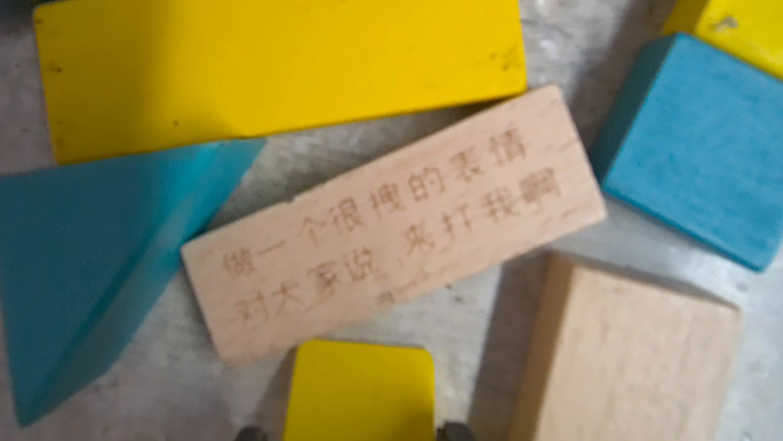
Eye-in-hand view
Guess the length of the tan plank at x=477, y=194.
0.074 m

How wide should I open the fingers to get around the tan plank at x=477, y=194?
0.024 m

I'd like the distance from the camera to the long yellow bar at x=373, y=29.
0.094 m

